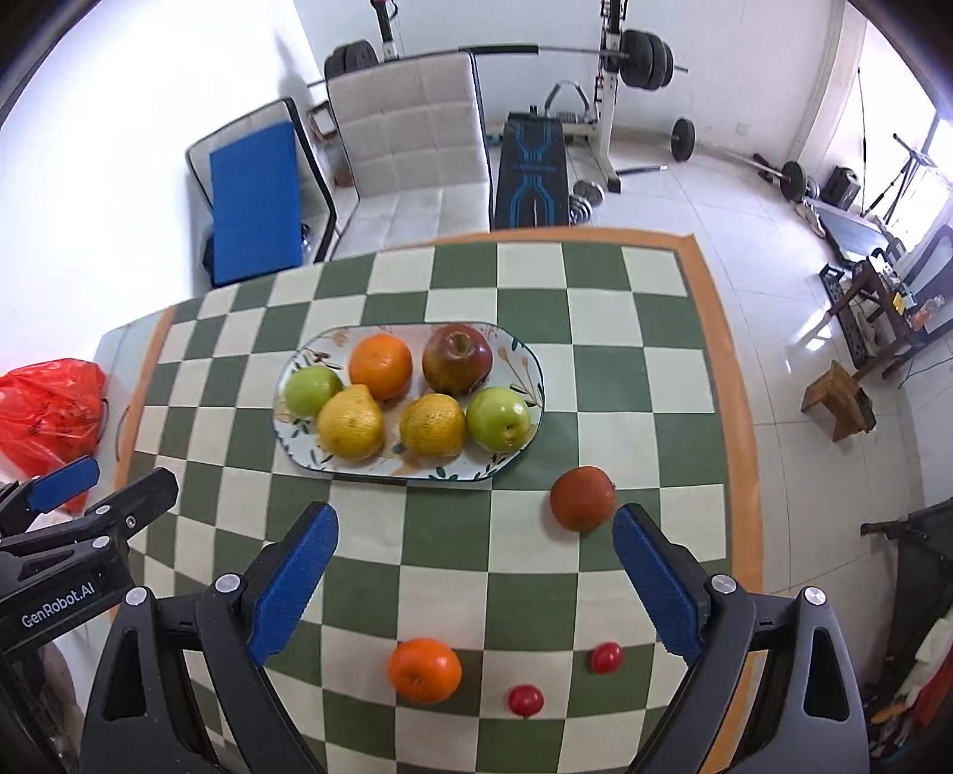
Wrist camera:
[request] Is the green apple seen at (x=498, y=415)'s width under 3.9 centimetres?
[reply] No.
[request] Please report the distance between the lens and the dark red apple seen at (x=458, y=356). Roughly is fine. Say it as you would aloud.
[reply] Thirty-one centimetres.
[request] What is the distance between the green apple seen at (x=498, y=415) and the dark red apple seen at (x=458, y=356), measured point to point? Roughly is fine. Say it as you would aloud.
[reply] Six centimetres.
[request] please estimate depth for the reddish-brown round fruit seen at (x=584, y=493)
Roughly is fine. Say it as you would aloud.
[reply] Twenty-seven centimetres.
